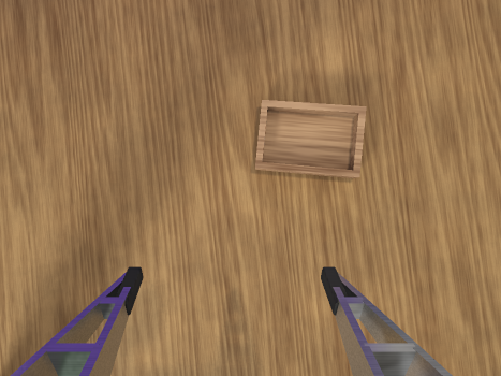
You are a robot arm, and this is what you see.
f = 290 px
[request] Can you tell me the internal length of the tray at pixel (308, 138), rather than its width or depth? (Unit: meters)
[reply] 0.106
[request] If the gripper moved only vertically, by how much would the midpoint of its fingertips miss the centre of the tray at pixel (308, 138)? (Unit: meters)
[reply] 0.122
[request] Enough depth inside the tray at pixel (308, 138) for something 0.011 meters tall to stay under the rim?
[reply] yes
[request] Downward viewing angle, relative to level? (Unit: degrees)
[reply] 87
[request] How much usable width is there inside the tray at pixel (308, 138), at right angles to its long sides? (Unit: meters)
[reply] 0.067
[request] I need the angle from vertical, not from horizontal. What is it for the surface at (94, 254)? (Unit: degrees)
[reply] 90
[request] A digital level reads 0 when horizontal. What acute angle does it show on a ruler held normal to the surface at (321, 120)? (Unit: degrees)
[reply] 89
